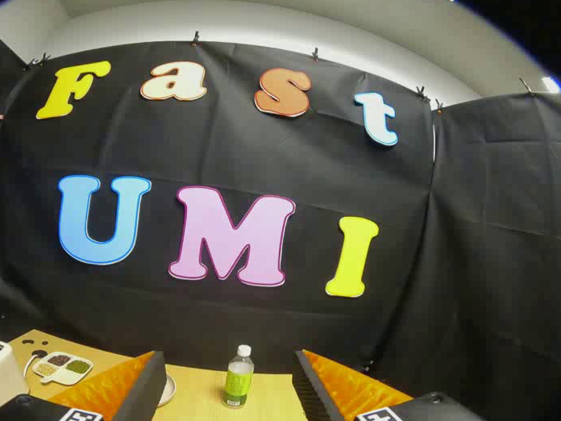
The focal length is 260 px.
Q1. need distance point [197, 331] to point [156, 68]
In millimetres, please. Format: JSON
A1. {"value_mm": 1063}

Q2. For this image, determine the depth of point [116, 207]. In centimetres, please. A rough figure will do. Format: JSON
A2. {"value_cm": 68}

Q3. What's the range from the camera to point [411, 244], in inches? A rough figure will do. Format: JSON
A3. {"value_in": 35}

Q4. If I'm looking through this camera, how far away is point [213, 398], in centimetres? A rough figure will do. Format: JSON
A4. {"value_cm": 48}

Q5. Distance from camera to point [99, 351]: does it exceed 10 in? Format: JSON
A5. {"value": true}

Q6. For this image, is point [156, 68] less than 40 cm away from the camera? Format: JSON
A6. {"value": false}

